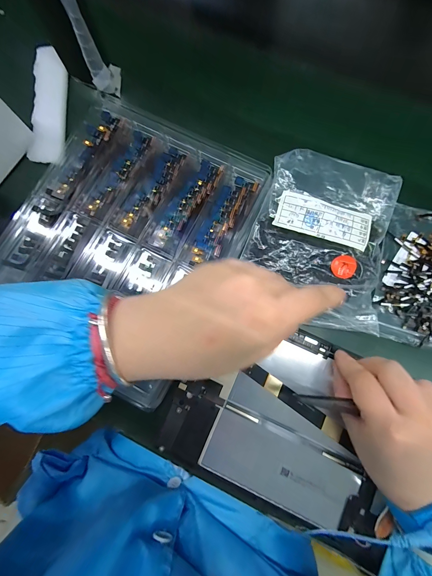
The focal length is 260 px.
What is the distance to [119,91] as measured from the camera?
0.338 metres

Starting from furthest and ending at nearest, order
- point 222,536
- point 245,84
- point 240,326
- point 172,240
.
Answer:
point 245,84 → point 222,536 → point 172,240 → point 240,326

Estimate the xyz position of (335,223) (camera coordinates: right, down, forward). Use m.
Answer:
(0.121, -0.065, 0.261)

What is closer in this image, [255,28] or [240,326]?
[240,326]

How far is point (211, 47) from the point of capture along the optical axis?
0.867 meters

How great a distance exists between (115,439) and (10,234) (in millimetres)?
353

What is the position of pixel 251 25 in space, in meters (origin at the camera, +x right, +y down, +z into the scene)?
(0.117, -0.857, 0.842)

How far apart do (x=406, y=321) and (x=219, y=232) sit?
214mm

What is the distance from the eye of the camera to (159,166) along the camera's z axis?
0.287m

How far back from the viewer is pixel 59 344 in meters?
0.137

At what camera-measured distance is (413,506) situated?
0.173 m

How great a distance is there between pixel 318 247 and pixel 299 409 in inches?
6.29

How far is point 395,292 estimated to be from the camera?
0.887ft

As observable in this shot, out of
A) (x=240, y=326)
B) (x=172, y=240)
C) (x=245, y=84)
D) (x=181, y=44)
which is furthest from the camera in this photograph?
(x=245, y=84)

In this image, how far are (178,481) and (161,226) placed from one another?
33.5 centimetres

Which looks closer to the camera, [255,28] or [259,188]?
[259,188]

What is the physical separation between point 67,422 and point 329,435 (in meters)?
0.215

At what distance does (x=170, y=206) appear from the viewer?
274 mm

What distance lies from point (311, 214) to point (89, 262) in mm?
232

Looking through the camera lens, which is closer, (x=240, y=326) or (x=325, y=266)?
(x=240, y=326)

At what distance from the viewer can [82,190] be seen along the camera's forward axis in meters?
0.277

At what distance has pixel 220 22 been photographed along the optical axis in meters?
0.820

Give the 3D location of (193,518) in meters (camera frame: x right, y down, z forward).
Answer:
(-0.027, 0.277, 0.310)
